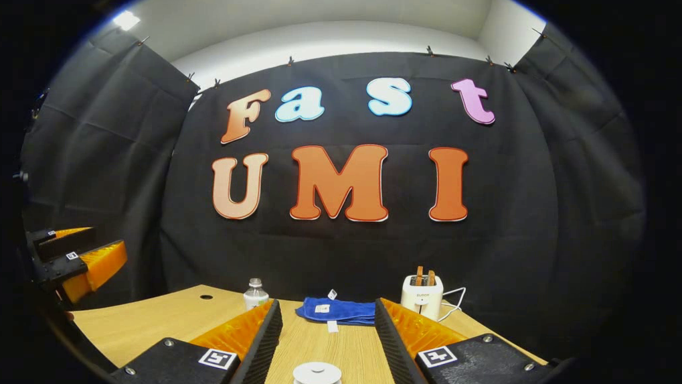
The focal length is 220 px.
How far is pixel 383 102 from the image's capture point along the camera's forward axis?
2.681 feet

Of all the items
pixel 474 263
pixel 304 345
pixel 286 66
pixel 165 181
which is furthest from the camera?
pixel 286 66

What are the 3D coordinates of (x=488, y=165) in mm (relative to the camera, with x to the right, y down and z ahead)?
(569, -128, 675)

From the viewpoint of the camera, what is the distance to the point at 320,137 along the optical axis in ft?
2.702

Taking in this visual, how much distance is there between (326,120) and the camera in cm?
84.1

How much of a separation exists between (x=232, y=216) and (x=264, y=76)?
0.882 metres

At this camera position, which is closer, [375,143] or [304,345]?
[304,345]

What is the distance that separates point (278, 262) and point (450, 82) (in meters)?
1.186

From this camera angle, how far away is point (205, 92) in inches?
39.58

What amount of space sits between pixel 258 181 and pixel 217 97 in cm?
72.4

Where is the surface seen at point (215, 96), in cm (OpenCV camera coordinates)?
(-71.4, -66.2, 98.6)

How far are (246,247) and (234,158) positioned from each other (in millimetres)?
446

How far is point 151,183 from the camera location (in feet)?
2.390

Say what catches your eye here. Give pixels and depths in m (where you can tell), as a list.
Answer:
- lidded teacup (317, 376)
- bottle (255, 294): 0.381 m

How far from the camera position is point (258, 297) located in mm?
379

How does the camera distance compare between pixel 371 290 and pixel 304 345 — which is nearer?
pixel 304 345

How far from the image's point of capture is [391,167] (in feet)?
2.438

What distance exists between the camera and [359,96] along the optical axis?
847 mm
